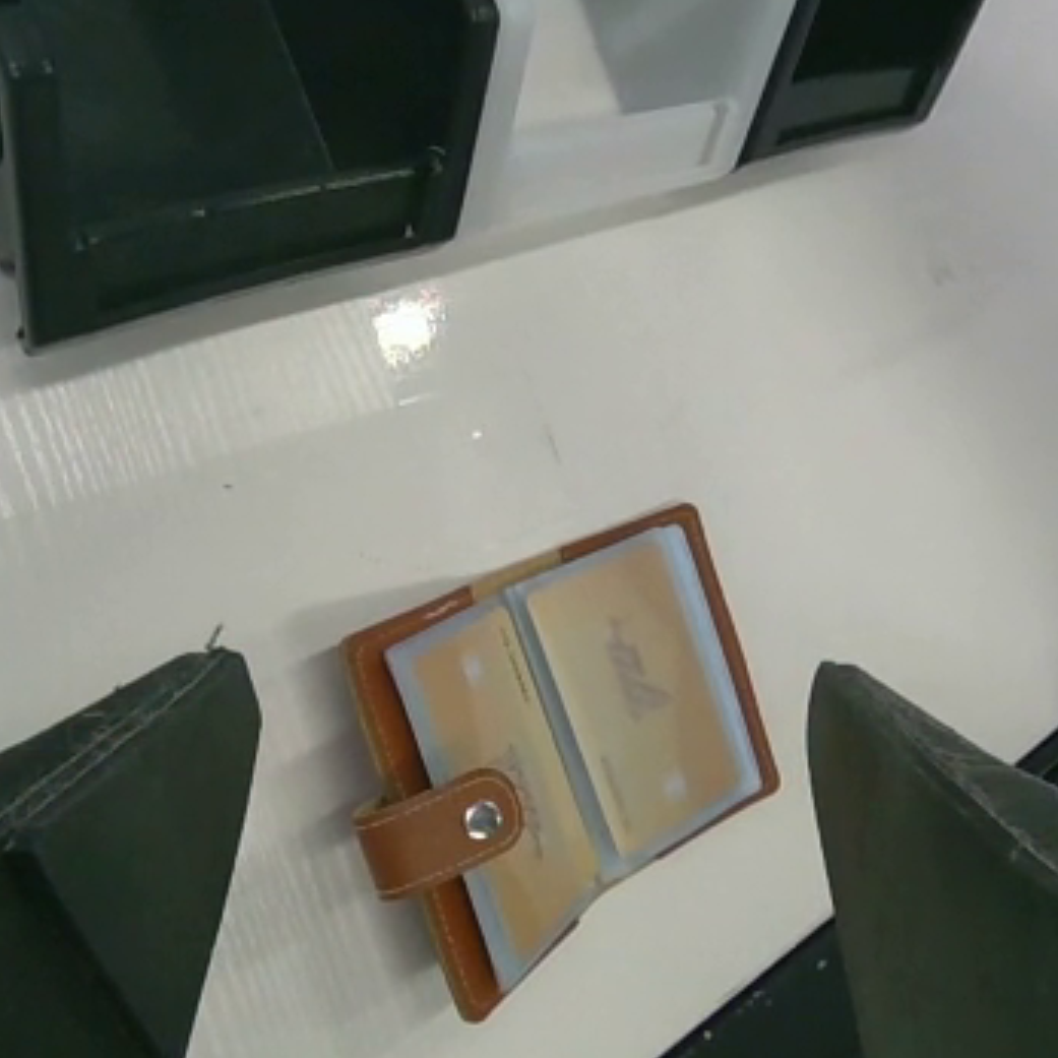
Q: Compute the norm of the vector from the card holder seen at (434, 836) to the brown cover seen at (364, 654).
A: ~4.9 cm
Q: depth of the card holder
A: ~28.7 cm
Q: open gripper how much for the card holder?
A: ~10.1 cm
